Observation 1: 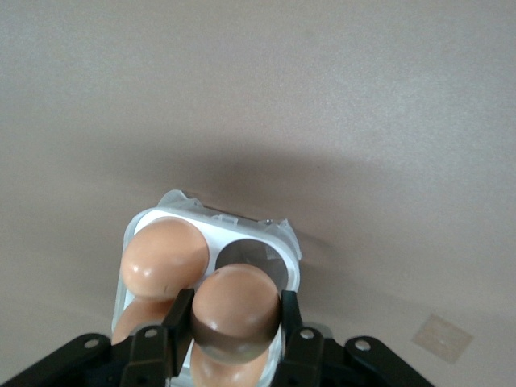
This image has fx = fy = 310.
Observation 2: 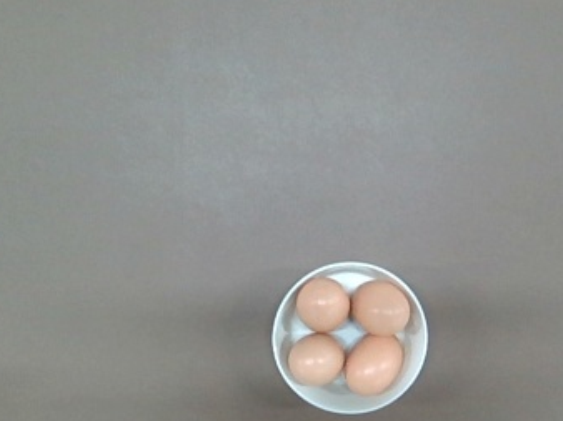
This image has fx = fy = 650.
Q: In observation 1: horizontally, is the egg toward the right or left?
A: left
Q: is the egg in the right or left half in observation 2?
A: right
